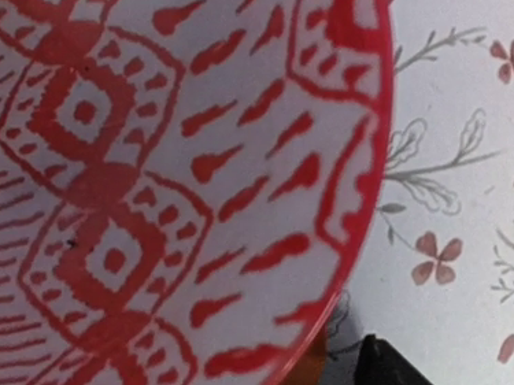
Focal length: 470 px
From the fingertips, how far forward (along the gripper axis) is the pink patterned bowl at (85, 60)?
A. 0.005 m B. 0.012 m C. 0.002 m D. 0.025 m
D.
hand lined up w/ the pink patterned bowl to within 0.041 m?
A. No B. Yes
A.
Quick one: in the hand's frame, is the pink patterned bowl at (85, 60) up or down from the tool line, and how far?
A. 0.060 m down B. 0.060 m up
B.
